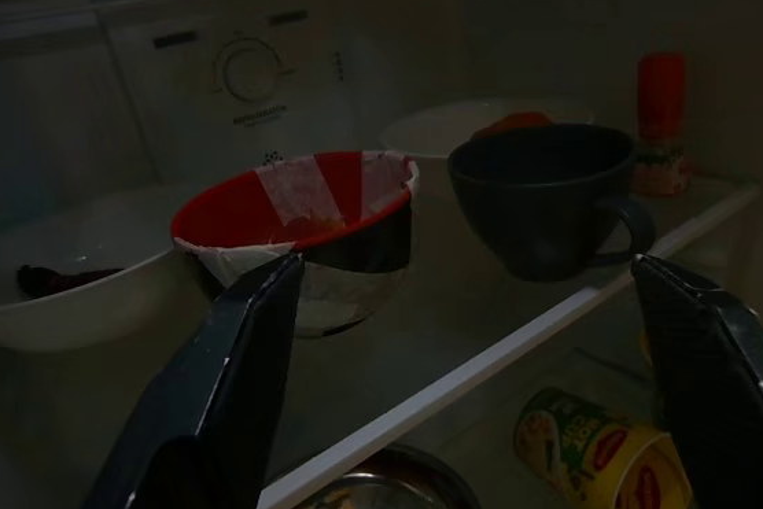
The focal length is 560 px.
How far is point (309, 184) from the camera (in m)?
0.33
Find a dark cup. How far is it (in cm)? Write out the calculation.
Position in the image: (523, 216)
Opposite edges: (469, 222), (630, 180)
Size in the image = √((630 − 469)² + (222 − 180)²) = 166 px
Real size ≈ 8.1 cm
Depth = focal length × real size / size in the image = 560 × 8.1 / 166 = 27.3 cm
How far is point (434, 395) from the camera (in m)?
0.22
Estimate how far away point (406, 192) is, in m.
0.26
